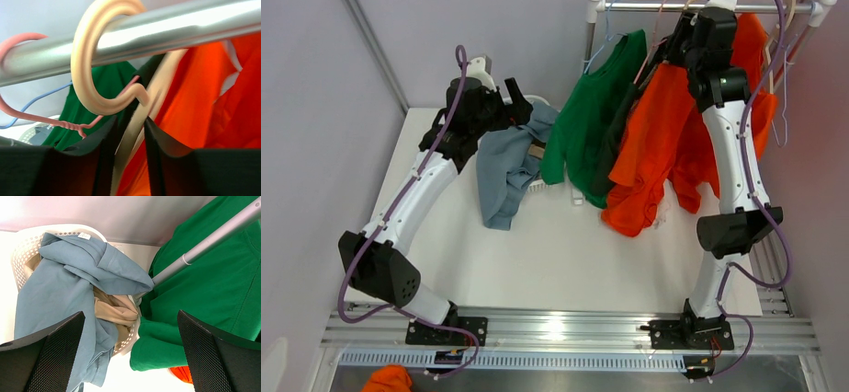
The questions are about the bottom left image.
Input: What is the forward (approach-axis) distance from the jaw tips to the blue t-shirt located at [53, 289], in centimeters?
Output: 13.6 cm
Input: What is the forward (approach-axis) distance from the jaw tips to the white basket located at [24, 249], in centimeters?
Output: 25.4 cm
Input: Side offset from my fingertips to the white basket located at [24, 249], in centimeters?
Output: 26.1 cm to the left
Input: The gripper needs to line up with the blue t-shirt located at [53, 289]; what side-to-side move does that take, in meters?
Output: 0.160 m to the left
